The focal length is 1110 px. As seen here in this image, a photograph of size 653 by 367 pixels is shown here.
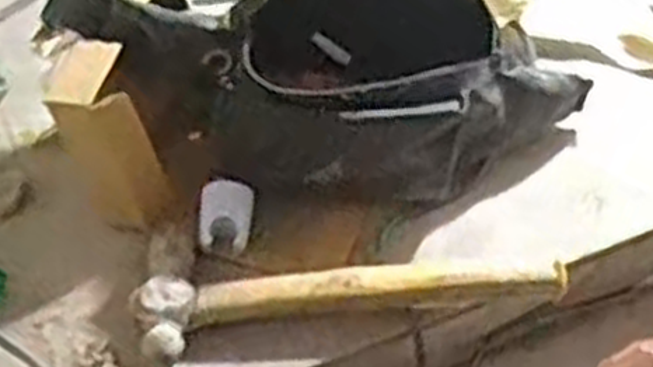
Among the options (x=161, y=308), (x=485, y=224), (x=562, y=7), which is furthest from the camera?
(x=562, y=7)

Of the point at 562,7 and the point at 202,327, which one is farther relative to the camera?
the point at 562,7

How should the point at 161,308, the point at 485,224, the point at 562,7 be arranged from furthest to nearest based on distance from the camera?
the point at 562,7
the point at 485,224
the point at 161,308

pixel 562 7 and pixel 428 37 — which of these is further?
pixel 562 7

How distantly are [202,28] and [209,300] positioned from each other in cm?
19.8

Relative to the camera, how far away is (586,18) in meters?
1.00

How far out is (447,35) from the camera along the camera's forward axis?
85.2cm

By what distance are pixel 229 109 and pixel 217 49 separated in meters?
0.06

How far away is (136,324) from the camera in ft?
2.62

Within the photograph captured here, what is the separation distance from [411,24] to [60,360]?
35.7 cm

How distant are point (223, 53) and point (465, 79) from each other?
0.603 ft

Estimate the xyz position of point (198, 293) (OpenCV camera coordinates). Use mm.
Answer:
(-91, 78, 791)

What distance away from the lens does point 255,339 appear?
0.81 meters

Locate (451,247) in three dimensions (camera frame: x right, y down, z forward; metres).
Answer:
(0.095, 0.048, 0.838)

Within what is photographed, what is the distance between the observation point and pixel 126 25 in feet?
2.75

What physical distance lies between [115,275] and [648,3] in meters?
0.56

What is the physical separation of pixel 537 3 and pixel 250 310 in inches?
16.07

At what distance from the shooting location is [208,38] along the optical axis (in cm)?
83.5

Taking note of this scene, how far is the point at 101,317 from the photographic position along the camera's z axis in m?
0.82

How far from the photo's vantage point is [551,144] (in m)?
0.93

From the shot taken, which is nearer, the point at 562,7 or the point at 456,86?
the point at 456,86

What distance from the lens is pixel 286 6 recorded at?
2.786 ft

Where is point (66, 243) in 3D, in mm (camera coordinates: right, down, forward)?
(-202, 46, 874)
